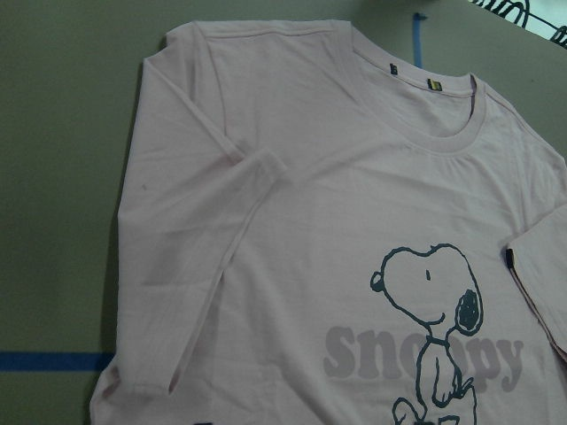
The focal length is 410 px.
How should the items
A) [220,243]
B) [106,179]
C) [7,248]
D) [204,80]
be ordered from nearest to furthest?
[7,248] → [106,179] → [220,243] → [204,80]

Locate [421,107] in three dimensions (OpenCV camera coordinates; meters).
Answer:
(0.132, -0.104, 0.397)

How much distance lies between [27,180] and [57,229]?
33mm

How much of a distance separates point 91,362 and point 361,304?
188 mm

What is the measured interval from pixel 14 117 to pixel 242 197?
0.145m

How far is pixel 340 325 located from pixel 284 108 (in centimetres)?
17.2

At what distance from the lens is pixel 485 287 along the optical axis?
0.379m

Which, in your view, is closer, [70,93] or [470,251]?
[70,93]

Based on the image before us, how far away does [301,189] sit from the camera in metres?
0.316

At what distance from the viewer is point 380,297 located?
1.065ft

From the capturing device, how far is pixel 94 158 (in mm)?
254

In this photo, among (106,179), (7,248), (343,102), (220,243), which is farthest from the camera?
(343,102)

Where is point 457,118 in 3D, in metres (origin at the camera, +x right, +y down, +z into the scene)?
(0.176, -0.098, 0.418)

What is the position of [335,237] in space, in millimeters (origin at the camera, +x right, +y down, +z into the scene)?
(40, 18, 319)

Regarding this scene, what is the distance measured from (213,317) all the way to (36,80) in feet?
0.596

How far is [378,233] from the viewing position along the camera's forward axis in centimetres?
33.9

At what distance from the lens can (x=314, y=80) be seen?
345 millimetres

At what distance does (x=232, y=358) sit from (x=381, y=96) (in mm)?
260

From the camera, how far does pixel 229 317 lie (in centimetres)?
26.8

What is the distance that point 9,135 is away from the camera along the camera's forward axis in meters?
0.236

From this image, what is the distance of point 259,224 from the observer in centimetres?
29.3

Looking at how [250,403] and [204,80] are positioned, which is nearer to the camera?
[250,403]

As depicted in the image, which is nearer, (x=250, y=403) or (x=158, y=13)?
(x=250, y=403)
